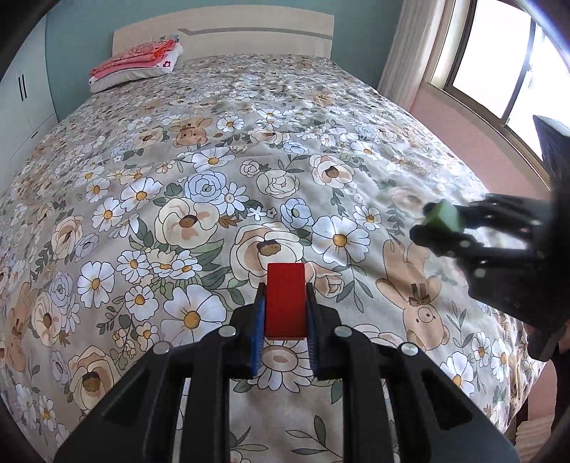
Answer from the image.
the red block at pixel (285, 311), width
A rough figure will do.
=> I'd estimate 20 mm.
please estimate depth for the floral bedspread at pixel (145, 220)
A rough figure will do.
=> Roughly 253 mm from the viewpoint.
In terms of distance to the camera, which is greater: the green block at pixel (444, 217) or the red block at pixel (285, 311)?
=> The green block, by depth.
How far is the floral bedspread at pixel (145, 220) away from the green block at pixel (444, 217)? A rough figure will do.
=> I'd say 335 mm.
